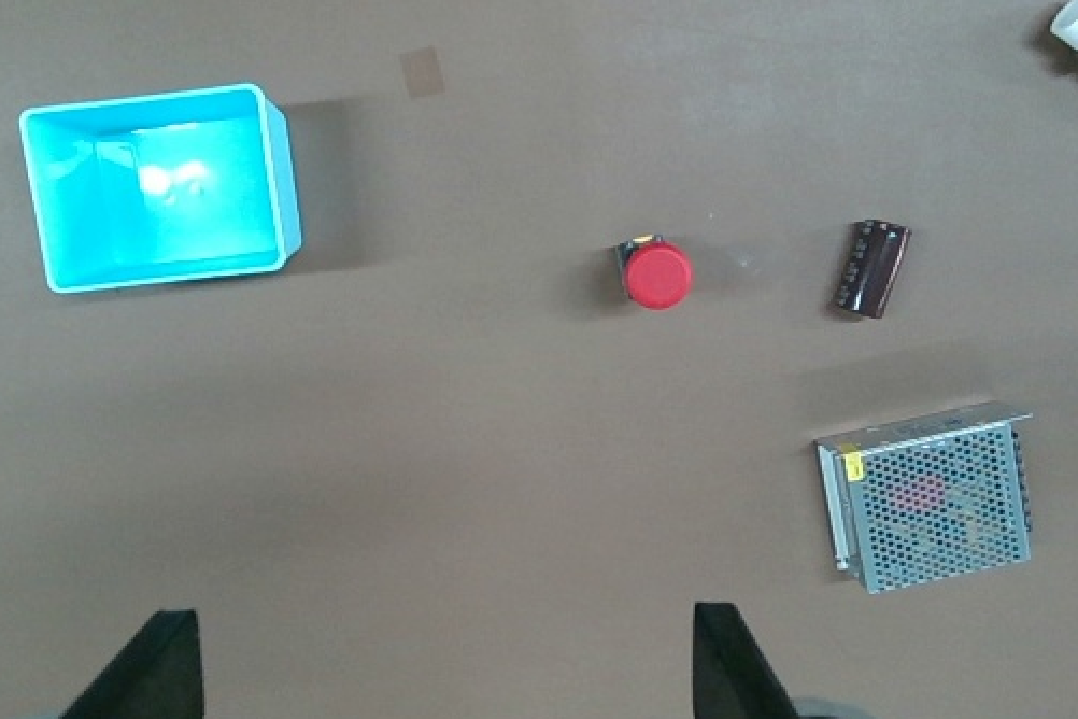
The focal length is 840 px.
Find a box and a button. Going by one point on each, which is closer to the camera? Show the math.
Box: at (160, 184), depth ≈ 55.4 cm
Button: at (655, 274), depth ≈ 48.2 cm
Comparison: 48.2 < 55.4
Answer: button
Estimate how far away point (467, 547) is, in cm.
58.6
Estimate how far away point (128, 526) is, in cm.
58.6
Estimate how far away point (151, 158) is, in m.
0.55
